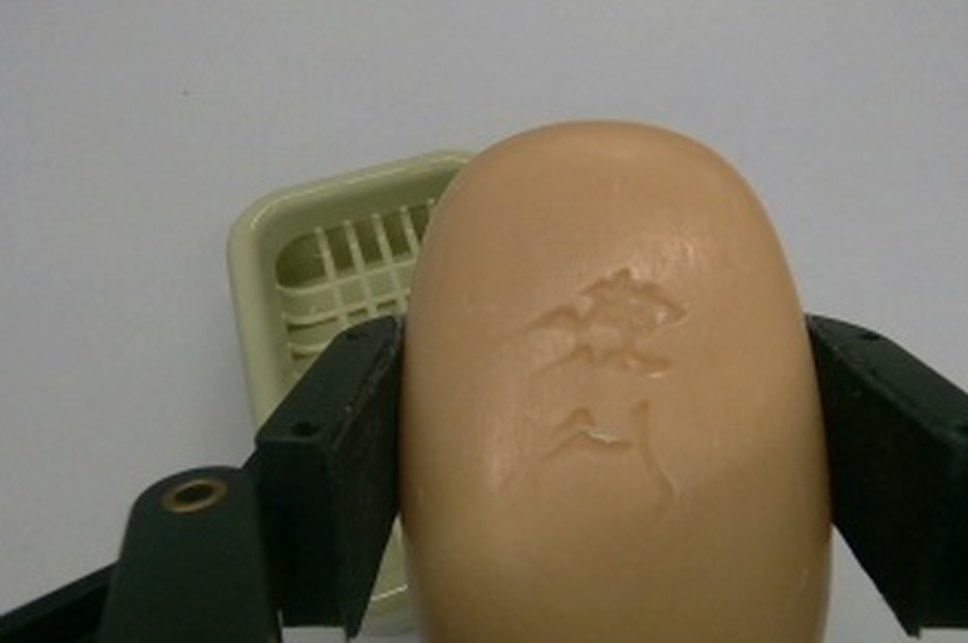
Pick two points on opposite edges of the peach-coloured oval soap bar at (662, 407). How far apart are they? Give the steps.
Physical span ≈ 5.2 cm
Edges: (402, 407), (816, 407)
Span in the image = 816 - 402 = 414 px
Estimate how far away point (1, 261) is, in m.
0.216
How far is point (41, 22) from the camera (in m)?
0.269
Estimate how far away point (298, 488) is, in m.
0.067
